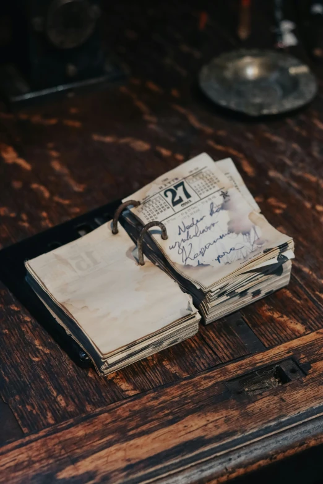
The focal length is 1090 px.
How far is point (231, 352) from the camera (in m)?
0.79
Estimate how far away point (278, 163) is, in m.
0.96
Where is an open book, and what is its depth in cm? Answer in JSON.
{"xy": [172, 268], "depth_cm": 80.6}
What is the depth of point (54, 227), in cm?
88.4
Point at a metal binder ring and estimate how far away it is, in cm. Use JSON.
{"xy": [143, 235], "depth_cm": 79.6}
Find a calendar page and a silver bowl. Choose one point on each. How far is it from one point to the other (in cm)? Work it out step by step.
Calendar page: at (206, 219), depth ≈ 82.1 cm
Silver bowl: at (257, 82), depth ≈ 102.8 cm
Difference across the image ≈ 14.5 cm
Depth difference = 102.8 − 82.1 = 20.7 cm
Distance = √(difference across the image² + depth difference²) = √(14.5² + 20.7²) = 25.3 cm
